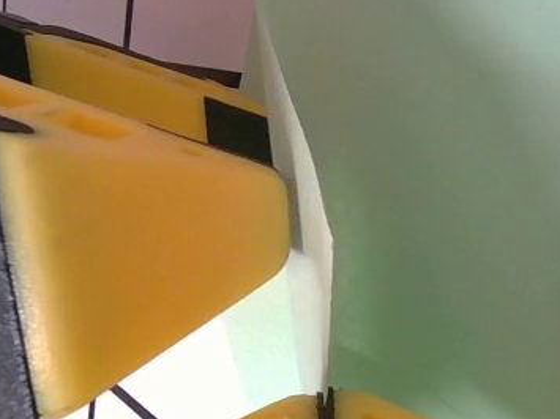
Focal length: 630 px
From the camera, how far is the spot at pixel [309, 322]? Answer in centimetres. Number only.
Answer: 13
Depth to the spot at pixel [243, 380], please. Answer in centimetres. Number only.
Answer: 15
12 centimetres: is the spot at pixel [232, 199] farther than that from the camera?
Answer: nope
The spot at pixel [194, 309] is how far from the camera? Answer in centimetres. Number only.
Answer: 8
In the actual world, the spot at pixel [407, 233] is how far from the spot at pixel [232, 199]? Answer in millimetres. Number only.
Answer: 44
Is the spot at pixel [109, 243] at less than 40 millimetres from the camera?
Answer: nope
